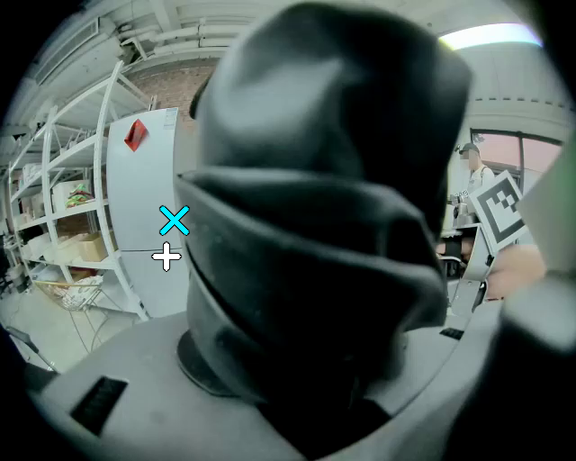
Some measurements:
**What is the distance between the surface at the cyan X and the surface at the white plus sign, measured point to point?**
distance from the surface at the cyan X to the surface at the white plus sign is roughly 0.255 m

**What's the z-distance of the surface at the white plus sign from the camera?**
The surface at the white plus sign appears at a camera distance of 0.694 m.

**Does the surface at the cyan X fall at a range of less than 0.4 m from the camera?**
No.

